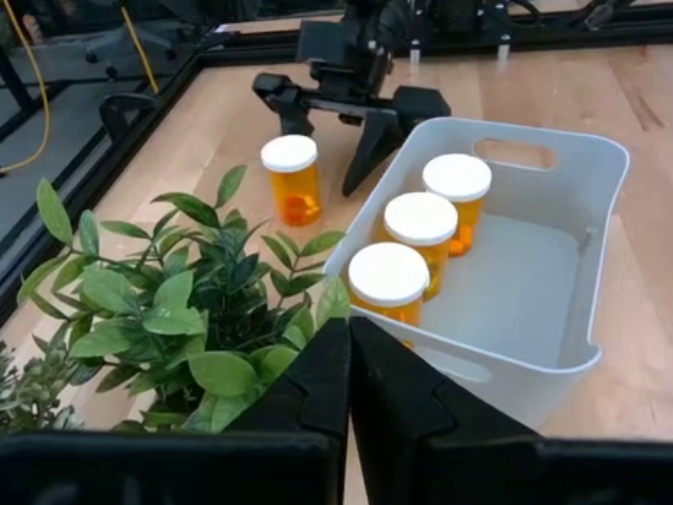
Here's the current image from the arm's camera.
[request] Point 330,91 or point 612,350, farther from camera?
[reply] point 330,91
[request] Need depth of point 49,28 from the camera. In centimetres, please.
[reply] 252.4
[request] What's the distance to point 377,343 from the camera position (centimetres)?
[reply] 9.0
